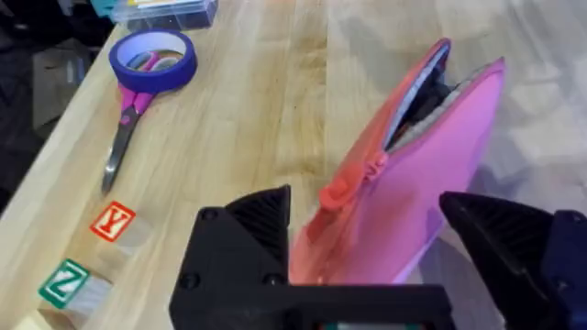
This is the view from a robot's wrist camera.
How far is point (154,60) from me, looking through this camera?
From where the picture was taken, point (154,60) is about 42.5 cm away.

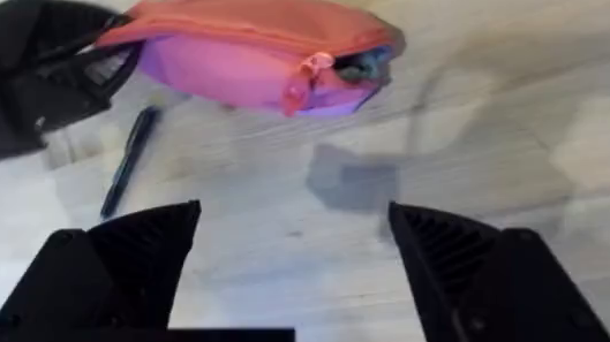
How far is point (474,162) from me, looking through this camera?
From where the picture was taken, point (474,162) is about 32.1 cm away.

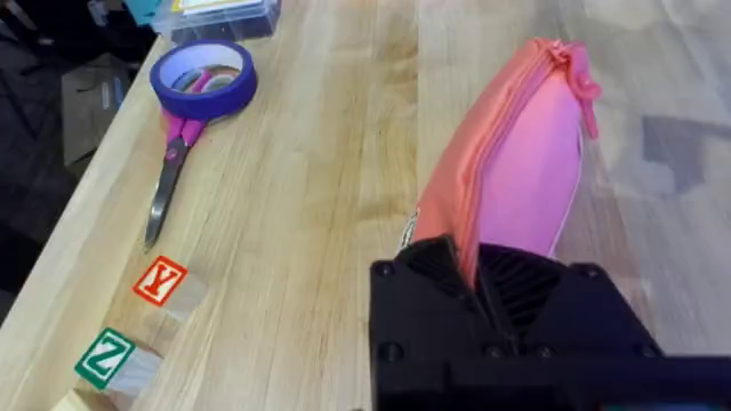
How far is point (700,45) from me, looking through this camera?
From where the picture was taken, point (700,45) is about 35.3 cm away.

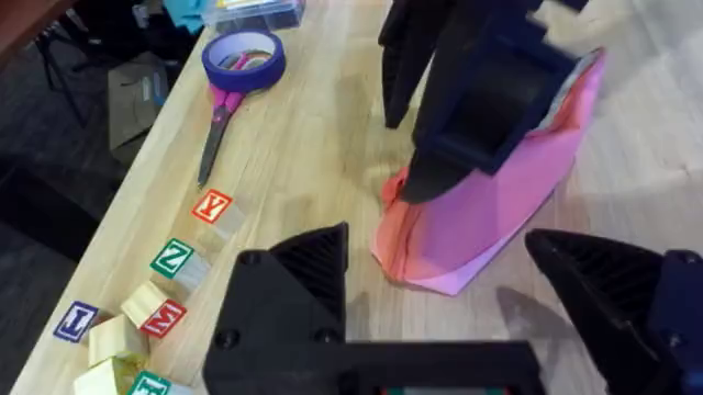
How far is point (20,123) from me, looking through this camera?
From where the picture was taken, point (20,123) is about 220.2 cm away.

